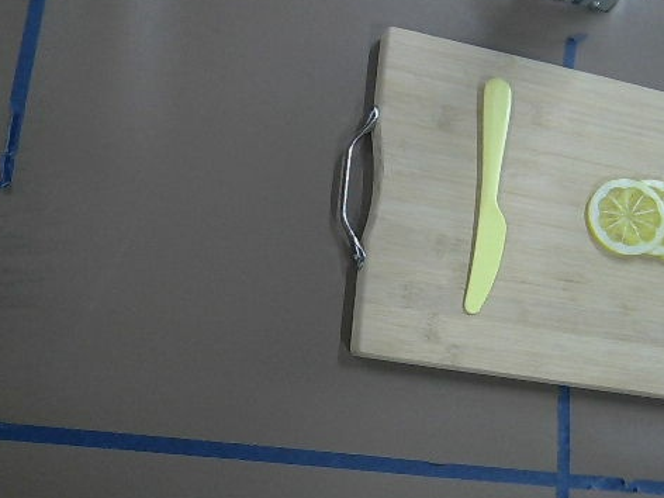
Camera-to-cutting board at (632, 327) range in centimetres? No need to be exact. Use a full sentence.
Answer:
The cutting board at (632, 327) sits 49 centimeters from the camera.
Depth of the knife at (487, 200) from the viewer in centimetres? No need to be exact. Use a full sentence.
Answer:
Measured from the camera, the knife at (487, 200) is 48 centimeters away.
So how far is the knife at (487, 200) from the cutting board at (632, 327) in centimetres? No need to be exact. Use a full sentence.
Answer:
The knife at (487, 200) and the cutting board at (632, 327) are 14 centimeters apart.
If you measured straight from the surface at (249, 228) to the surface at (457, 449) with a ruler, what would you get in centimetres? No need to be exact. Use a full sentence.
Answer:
As the crow flies, the surface at (249, 228) to the surface at (457, 449) is 21 centimeters.
